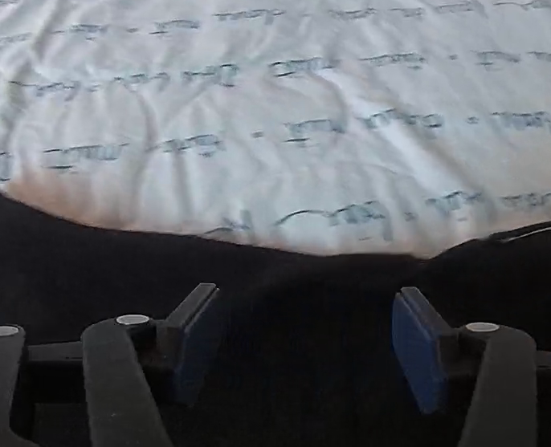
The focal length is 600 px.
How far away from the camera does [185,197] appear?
287 mm

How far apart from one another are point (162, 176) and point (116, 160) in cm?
2.9

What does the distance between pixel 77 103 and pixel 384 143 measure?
0.587 ft

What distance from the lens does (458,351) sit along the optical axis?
0.330 feet

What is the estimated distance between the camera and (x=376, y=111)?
327mm

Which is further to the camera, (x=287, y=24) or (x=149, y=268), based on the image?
(x=287, y=24)

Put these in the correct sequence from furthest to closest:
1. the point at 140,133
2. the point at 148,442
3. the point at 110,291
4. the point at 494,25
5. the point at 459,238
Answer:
1. the point at 494,25
2. the point at 140,133
3. the point at 459,238
4. the point at 110,291
5. the point at 148,442

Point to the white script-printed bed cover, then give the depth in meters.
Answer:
(246, 69), 0.358 meters

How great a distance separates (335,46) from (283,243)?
6.71 inches

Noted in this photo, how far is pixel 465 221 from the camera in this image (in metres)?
0.27

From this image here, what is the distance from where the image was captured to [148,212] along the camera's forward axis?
0.28 m

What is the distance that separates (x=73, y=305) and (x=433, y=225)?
0.525 ft

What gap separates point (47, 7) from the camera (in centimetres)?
41.7

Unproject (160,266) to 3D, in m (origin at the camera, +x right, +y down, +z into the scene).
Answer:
(-0.043, 0.016, 0.224)

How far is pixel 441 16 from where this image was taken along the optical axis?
0.40 m

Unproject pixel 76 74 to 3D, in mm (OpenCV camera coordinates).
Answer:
(-127, -91, 357)

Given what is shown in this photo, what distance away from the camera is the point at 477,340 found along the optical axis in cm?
9.8

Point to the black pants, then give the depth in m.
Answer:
(46, 278), 0.217 m
